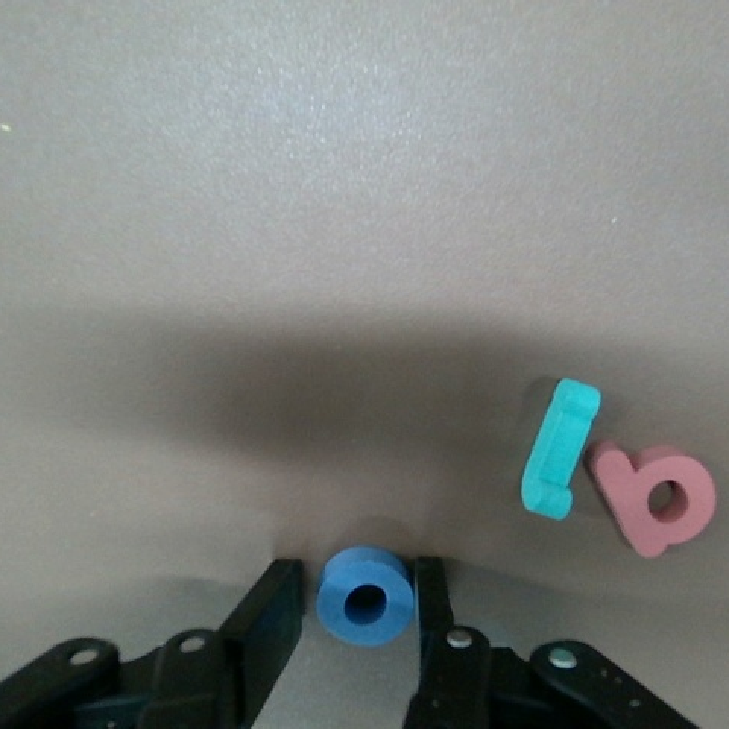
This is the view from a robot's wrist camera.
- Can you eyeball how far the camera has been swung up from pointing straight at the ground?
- 12°
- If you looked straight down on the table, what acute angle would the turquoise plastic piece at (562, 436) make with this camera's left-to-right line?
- 75°
